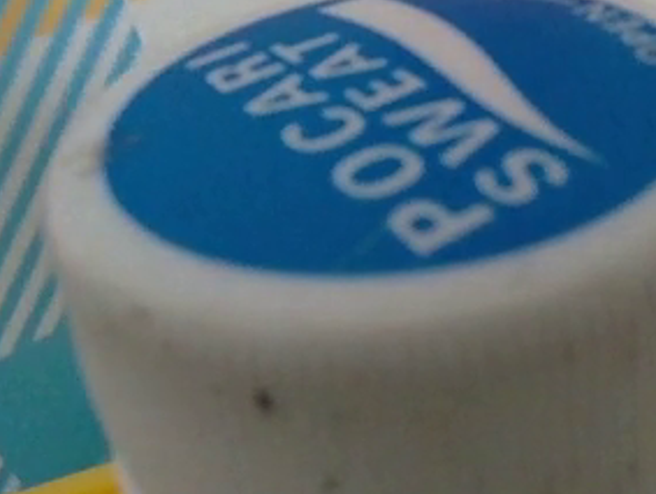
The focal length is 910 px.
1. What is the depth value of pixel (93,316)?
6 cm
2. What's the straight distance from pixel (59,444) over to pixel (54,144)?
11 cm
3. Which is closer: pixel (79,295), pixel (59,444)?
pixel (79,295)
